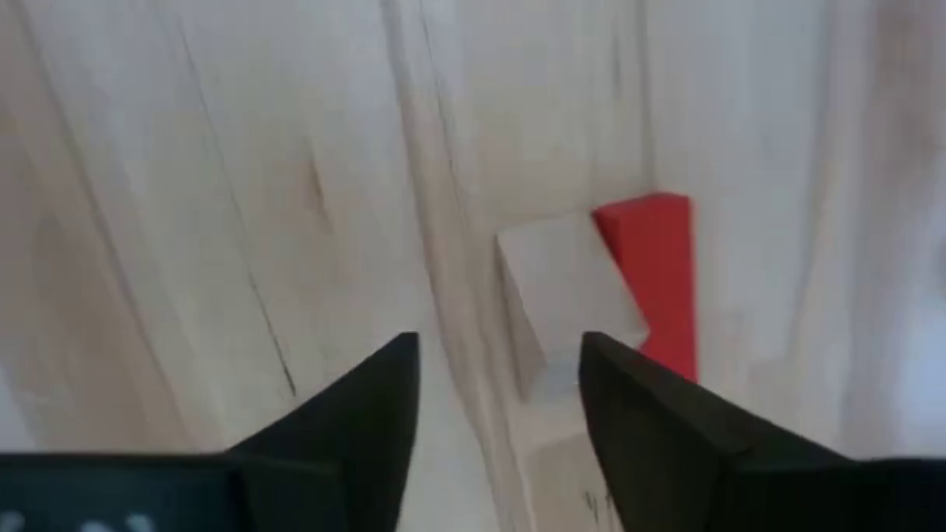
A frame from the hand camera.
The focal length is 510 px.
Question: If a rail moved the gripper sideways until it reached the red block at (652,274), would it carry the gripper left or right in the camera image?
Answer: Right

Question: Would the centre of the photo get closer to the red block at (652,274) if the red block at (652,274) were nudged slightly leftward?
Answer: Yes

